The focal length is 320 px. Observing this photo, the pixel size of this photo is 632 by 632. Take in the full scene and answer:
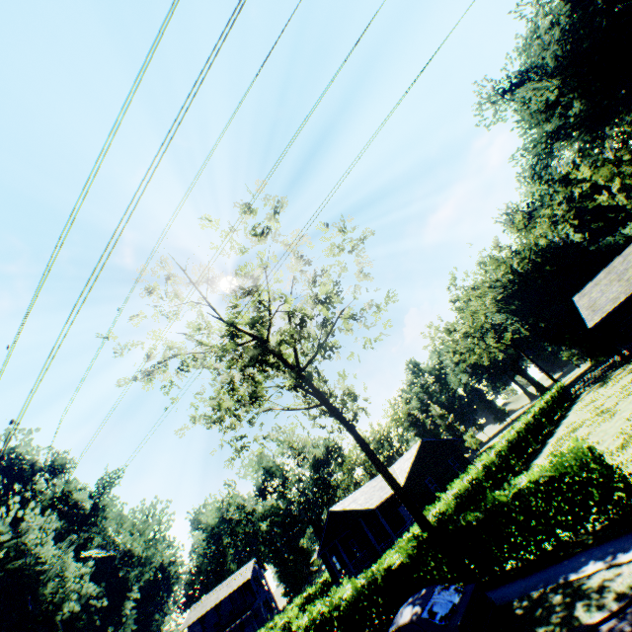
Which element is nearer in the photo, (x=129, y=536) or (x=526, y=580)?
(x=526, y=580)

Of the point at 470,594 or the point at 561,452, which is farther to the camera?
the point at 561,452

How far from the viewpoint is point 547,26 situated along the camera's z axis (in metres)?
35.3

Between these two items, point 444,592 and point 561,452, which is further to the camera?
point 561,452

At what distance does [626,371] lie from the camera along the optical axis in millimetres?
29562

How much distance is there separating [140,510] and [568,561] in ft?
101

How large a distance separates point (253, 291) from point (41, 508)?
28387 mm

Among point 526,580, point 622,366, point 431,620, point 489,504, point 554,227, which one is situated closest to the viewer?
point 431,620

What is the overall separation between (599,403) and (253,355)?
28.9 meters

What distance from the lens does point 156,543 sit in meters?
28.2

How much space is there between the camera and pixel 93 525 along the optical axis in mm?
31625

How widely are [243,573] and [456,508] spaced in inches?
1813

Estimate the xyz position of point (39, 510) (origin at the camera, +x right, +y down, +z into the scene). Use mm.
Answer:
(-19120, 13394, 21812)

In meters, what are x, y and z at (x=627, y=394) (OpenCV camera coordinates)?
(21.61, 5.45, 21.92)

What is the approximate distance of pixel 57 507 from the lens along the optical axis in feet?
92.1

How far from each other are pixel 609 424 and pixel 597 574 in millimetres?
15454

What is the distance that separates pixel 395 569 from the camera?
14.7 metres

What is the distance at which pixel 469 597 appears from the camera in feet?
27.6

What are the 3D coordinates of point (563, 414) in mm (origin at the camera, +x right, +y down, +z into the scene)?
(27912, 11087, 35656)

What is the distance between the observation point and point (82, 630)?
26359mm

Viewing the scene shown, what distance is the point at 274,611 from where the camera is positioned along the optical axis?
50.4 m

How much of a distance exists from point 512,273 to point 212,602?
64.2 metres

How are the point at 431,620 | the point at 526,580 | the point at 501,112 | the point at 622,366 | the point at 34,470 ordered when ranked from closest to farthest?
the point at 431,620
the point at 526,580
the point at 34,470
the point at 622,366
the point at 501,112
